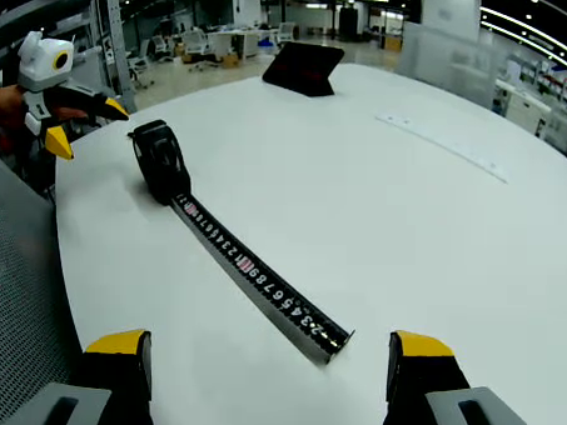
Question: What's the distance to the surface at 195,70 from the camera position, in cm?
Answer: roughly 371 cm

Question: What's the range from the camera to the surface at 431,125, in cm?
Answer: roughly 47 cm

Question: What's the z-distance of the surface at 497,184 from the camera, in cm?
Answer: roughly 33 cm

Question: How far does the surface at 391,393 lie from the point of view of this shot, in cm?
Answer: roughly 7 cm

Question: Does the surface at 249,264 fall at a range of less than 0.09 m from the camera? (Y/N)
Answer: N

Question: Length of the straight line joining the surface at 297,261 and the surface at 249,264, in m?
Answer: roughly 0.04 m

